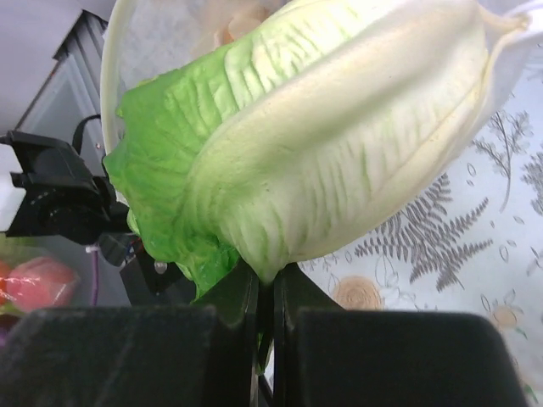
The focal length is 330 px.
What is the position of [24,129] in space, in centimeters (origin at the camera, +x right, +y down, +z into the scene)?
(-42.3, -13.3, 56.2)

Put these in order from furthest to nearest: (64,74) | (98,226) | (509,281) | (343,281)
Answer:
(64,74) > (98,226) > (343,281) > (509,281)

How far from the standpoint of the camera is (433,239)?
0.238 m

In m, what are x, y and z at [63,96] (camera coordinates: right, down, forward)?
(-0.320, -0.170, 0.506)

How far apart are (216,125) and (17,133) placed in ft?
0.868

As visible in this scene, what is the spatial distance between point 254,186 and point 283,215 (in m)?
0.013

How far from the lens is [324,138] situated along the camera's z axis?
0.108 meters

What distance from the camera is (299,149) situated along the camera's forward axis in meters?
0.106

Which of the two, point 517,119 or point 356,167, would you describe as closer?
point 356,167

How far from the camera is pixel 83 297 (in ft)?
1.476

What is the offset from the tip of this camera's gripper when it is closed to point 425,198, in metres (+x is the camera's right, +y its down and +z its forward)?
(0.114, -0.025, 0.093)

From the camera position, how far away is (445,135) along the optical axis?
121mm

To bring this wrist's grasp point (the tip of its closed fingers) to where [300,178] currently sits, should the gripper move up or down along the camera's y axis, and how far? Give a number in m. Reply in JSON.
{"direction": "up", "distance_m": 0.028}

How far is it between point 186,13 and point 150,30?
0.195ft

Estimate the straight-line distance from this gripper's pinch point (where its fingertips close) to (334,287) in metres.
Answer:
0.143

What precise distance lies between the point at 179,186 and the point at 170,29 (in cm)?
35.2

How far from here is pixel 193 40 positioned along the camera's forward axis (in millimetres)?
369

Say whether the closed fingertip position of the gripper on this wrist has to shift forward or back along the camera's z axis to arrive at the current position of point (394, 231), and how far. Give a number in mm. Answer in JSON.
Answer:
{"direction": "forward", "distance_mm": 103}

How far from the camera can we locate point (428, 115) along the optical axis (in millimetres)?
118

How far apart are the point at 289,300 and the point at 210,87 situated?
74 millimetres

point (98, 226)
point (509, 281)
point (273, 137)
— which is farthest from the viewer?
point (98, 226)

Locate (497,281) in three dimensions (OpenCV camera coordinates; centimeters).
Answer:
(14.9, 4.9, 21.8)

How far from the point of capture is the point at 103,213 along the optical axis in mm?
316

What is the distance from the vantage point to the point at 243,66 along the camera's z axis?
0.361ft

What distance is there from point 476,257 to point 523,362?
0.227 ft

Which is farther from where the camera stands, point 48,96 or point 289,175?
point 48,96

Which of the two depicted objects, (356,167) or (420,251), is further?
(420,251)
